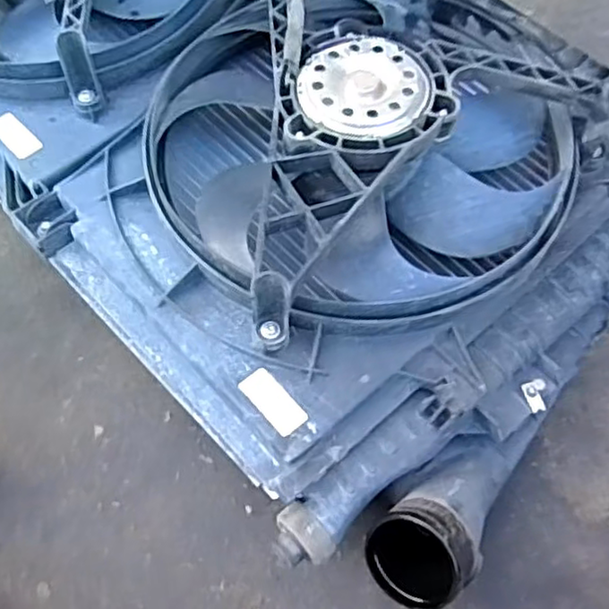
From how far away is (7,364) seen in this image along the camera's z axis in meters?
0.630

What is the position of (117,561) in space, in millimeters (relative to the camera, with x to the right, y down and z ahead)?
(-161, 222, 543)

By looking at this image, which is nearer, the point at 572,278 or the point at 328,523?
the point at 328,523

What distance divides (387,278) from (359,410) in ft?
0.336

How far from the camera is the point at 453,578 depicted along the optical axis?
43.6 cm

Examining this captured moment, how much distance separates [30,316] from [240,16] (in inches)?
13.99

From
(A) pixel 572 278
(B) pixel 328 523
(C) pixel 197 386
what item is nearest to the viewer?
(B) pixel 328 523

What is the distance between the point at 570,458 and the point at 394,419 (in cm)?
20.9

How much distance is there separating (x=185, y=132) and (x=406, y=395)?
327 millimetres

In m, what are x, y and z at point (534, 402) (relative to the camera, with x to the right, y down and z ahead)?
(0.182, 0.082, 0.545)

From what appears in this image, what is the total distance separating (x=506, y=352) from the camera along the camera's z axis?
542 mm

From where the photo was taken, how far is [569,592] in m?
0.557

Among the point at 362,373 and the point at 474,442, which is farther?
the point at 474,442

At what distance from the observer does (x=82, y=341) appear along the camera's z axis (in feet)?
2.131

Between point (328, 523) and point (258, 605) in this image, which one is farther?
point (258, 605)

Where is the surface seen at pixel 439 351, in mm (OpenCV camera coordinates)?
(101, 39, 517)

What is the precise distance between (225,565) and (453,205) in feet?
1.152

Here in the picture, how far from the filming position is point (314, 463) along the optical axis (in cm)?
47.3

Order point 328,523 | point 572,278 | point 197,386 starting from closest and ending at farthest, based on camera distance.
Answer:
point 328,523
point 197,386
point 572,278

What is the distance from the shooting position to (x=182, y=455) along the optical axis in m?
0.592

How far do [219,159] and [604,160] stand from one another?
33.2 centimetres

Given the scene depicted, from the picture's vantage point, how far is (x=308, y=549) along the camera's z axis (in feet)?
1.503

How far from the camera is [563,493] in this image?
596mm
